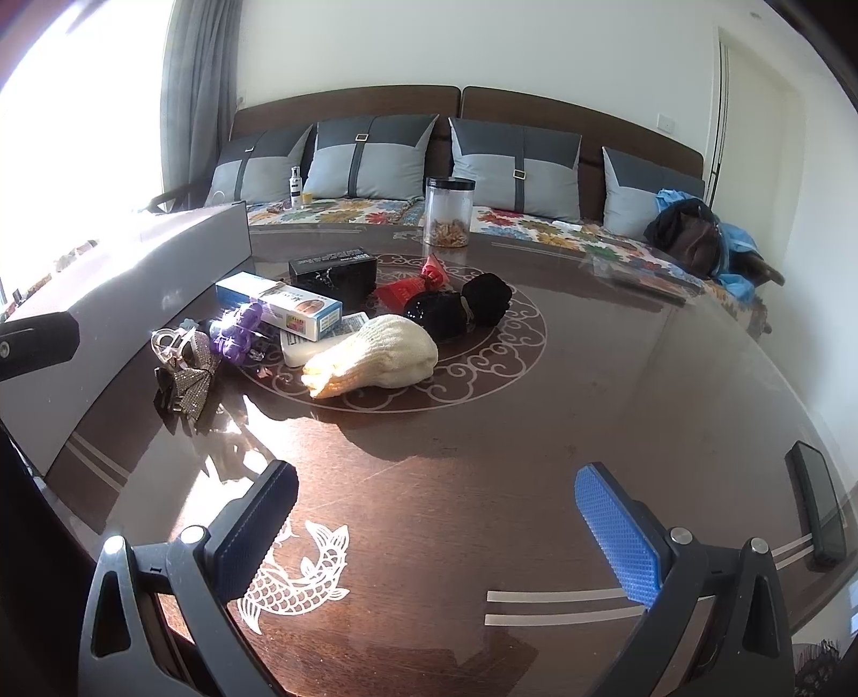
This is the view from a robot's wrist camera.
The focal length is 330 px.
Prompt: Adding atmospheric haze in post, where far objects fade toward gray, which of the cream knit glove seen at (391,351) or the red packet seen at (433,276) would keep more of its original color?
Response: the cream knit glove

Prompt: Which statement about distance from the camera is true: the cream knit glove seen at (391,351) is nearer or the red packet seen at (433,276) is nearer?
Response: the cream knit glove is nearer

